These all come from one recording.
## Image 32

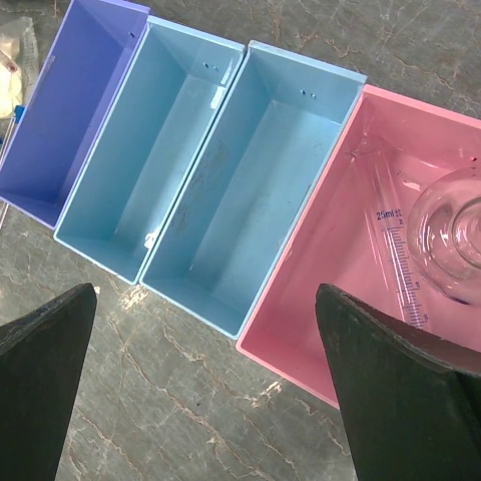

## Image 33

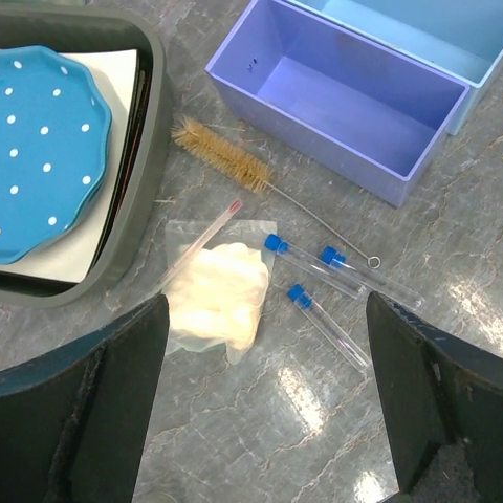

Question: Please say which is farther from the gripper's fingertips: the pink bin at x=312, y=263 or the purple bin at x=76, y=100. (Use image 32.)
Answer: The purple bin

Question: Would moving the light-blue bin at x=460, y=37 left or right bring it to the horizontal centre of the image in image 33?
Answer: Left

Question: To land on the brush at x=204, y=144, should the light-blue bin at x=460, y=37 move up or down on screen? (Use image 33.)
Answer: Down

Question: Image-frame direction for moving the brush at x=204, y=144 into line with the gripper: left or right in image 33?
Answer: Right

